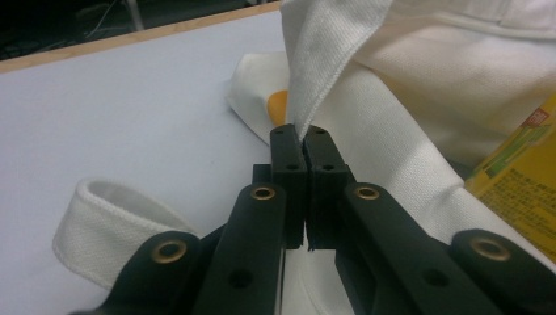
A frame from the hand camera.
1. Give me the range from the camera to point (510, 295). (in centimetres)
4.9 centimeters
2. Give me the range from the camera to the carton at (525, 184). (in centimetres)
11.0 centimeters
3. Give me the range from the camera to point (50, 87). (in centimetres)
22.8 centimeters
